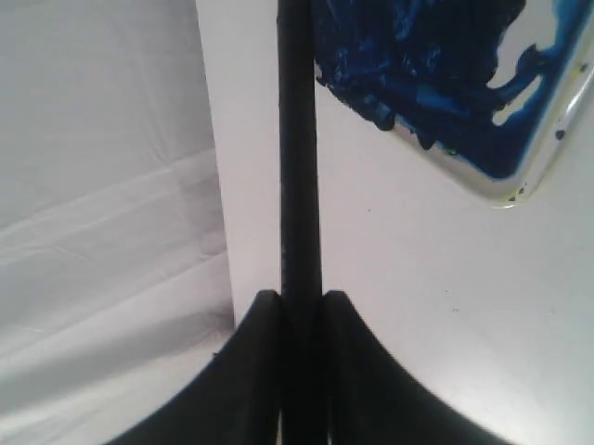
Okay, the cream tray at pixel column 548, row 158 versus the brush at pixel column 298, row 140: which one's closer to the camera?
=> brush
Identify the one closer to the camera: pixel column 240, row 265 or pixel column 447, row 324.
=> pixel column 447, row 324
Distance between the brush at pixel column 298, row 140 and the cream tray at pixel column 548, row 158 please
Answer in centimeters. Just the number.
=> 19.2
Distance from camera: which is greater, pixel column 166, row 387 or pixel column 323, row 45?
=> pixel column 166, row 387
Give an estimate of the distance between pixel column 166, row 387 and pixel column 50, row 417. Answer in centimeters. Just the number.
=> 25.0
